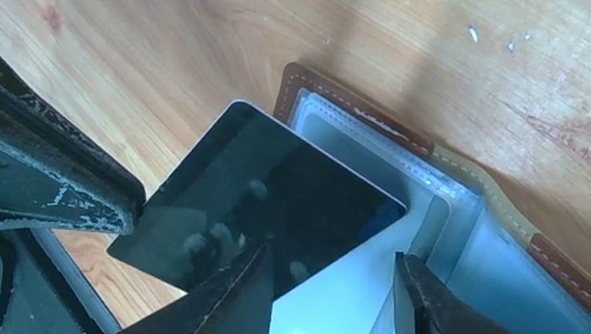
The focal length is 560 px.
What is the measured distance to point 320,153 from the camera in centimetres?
14.9

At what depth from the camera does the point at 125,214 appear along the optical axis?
15.8cm

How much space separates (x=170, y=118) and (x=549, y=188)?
0.515ft

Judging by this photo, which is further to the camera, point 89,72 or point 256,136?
point 89,72

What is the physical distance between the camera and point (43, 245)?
14.30 inches

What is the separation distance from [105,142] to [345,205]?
0.17 meters

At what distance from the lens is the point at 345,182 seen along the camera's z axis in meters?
0.15

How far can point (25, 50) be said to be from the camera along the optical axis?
32.6cm

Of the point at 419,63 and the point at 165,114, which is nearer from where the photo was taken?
the point at 419,63

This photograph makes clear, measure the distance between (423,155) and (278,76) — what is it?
0.215 feet

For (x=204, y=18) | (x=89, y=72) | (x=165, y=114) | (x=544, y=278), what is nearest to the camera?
(x=544, y=278)

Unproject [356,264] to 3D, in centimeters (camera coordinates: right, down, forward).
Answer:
(1.8, 2.8, 16.1)

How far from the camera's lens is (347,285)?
6.48 inches

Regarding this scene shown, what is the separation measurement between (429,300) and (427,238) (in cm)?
4.6

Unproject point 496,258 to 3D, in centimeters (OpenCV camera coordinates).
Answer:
(4.8, 2.2, 12.9)

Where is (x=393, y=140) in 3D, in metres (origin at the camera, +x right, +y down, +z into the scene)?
(0.027, -0.007, 0.152)

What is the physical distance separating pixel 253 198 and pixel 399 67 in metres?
0.06

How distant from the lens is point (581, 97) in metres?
0.12

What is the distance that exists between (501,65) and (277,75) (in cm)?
8.0

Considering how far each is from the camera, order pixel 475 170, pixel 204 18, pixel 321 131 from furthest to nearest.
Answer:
1. pixel 204 18
2. pixel 321 131
3. pixel 475 170

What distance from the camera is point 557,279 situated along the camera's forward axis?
0.406 feet

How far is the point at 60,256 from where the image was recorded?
0.35m
